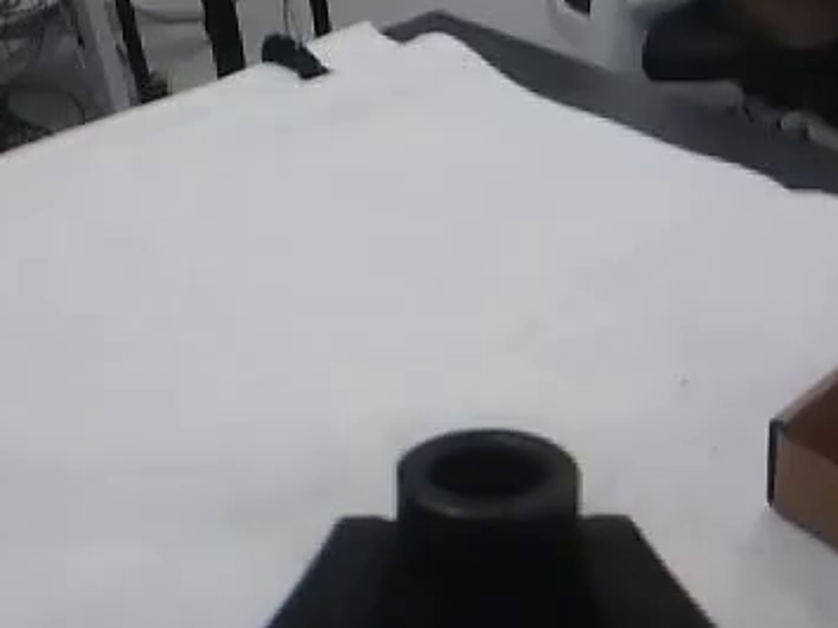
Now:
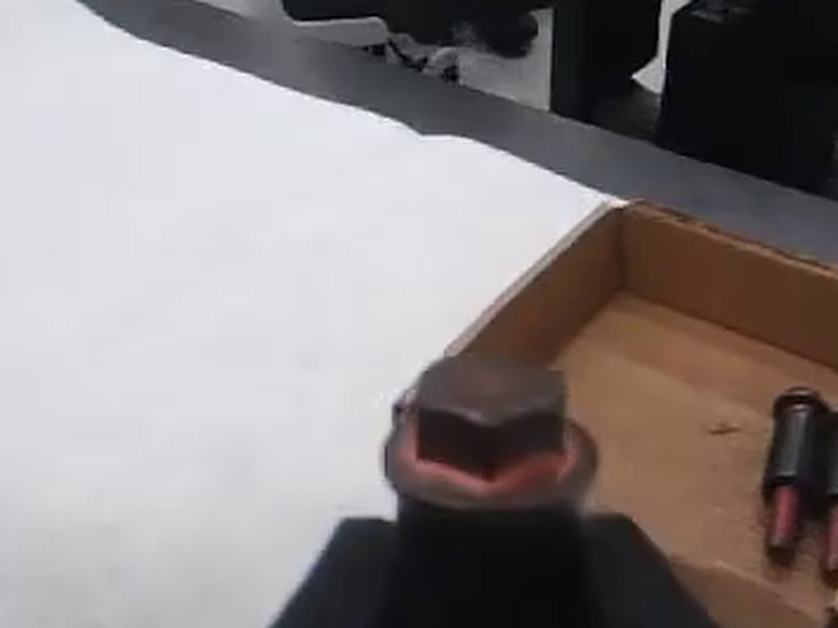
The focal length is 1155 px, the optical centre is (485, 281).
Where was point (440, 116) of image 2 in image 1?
[807, 174]
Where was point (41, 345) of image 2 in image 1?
[457, 348]
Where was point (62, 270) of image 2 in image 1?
[473, 287]
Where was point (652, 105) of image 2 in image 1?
out of view
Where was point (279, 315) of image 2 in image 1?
[658, 341]
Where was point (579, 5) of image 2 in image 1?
out of view
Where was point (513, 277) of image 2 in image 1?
out of view
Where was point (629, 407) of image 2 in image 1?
out of view
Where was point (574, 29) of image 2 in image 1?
out of view
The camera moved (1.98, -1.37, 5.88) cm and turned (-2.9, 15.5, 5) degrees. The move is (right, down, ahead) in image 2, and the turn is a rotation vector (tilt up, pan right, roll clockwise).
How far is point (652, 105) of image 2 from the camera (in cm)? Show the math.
In image 1: out of view, so can't triangulate
Estimated depth ~ 196.1 cm
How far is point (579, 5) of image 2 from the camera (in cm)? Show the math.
In image 1: out of view, so can't triangulate
Estimated depth ~ 144.7 cm
